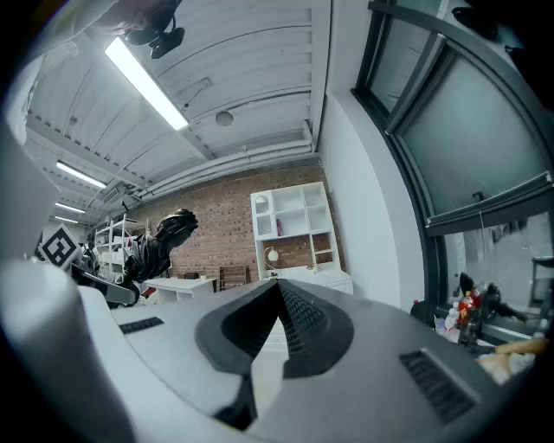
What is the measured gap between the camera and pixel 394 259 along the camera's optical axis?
0.679m

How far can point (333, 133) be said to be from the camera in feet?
4.317

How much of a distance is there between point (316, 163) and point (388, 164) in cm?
143.4

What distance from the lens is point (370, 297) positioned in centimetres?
97.0

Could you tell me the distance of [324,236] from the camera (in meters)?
1.844

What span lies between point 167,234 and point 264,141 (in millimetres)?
2248

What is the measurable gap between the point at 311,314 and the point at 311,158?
2376mm

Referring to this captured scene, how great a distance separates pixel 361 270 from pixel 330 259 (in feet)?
1.952

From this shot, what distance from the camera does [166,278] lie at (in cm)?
193.8

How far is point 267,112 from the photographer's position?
60.99 inches

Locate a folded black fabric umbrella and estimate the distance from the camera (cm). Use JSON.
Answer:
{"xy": [159, 243], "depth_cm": 22.6}

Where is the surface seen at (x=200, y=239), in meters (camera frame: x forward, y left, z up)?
(2.098, 1.425, -0.385)

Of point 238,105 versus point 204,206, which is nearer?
point 238,105

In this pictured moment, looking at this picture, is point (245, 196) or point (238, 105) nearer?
point (238, 105)

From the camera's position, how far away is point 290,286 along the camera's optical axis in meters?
0.093

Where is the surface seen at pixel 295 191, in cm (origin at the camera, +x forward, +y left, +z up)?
(181.8, -21.1, 36.7)

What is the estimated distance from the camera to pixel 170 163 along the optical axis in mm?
2084

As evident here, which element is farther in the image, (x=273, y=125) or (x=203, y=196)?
(x=203, y=196)
